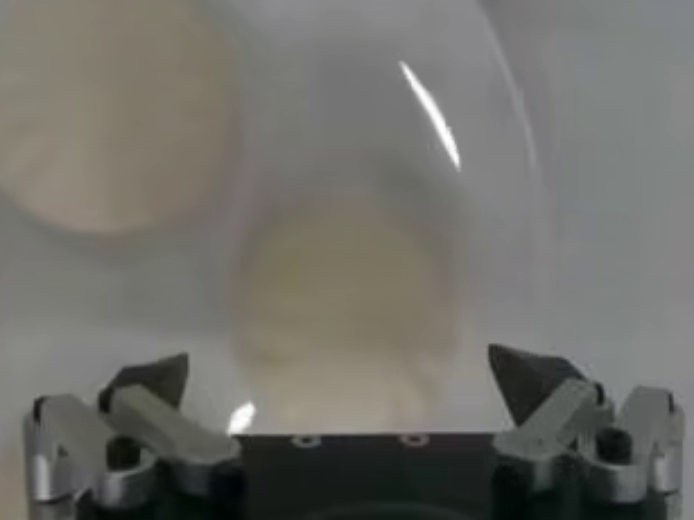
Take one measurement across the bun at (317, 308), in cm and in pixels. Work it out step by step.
Actual span ≈ 7.8 cm
Edge pixels: (238, 308), (453, 308)
Apparent span = 453 − 238 = 215 px
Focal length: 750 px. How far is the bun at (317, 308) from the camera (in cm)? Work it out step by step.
Distance from the camera = focal length × actual span / apparent span = 750 × 7.8 / 215 = 27.2 cm
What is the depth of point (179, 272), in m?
0.25
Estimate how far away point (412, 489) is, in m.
0.15
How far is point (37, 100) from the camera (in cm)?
23.0
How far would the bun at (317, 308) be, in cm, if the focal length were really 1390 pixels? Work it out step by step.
Distance from the camera = focal length × actual span / apparent span = 1390 × 7.8 / 215 = 50.4 cm
